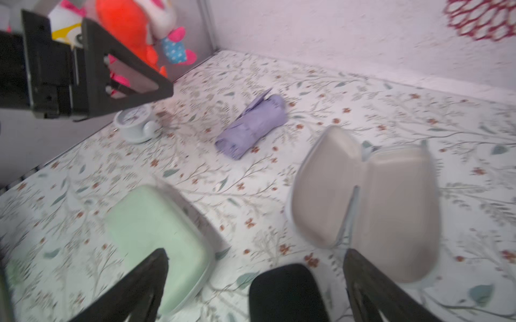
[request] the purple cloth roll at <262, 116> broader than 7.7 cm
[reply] No
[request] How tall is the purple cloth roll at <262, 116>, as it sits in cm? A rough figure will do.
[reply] 5 cm
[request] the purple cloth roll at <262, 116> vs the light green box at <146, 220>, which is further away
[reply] The purple cloth roll
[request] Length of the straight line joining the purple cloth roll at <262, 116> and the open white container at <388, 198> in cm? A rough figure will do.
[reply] 24 cm
